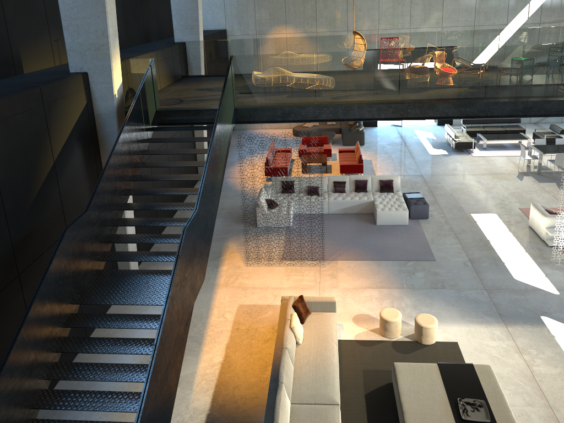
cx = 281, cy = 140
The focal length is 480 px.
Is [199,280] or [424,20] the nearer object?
[199,280]

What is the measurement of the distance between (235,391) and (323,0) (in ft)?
57.8

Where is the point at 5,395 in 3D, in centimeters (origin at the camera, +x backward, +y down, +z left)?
(-551, 290, 315)

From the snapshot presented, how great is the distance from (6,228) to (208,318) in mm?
4336

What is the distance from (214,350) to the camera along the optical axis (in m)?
8.74

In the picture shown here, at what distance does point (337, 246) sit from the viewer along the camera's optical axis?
12.2 meters

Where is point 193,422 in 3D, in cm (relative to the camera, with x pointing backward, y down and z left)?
(-724, 422, 133)

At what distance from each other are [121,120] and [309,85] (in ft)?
28.4

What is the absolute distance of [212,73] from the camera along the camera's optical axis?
101 feet

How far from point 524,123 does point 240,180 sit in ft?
46.2

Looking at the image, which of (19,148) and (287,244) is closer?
(19,148)

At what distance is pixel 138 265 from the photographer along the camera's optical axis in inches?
458

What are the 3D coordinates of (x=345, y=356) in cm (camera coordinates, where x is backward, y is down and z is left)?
(-842, 376, -111)

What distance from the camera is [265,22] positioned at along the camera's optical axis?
22279 mm

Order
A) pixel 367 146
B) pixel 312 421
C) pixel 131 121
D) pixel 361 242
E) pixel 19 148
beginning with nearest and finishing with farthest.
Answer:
pixel 312 421 → pixel 19 148 → pixel 131 121 → pixel 361 242 → pixel 367 146

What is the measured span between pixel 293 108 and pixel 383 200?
4.96 meters

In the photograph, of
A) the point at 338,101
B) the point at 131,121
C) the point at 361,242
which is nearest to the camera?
the point at 131,121

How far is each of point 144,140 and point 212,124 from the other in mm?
1488

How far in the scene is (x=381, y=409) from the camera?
7.30 m

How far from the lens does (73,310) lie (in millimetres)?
6999

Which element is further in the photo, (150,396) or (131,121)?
(131,121)

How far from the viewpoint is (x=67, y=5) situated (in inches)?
355

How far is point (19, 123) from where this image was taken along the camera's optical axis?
23.7 ft
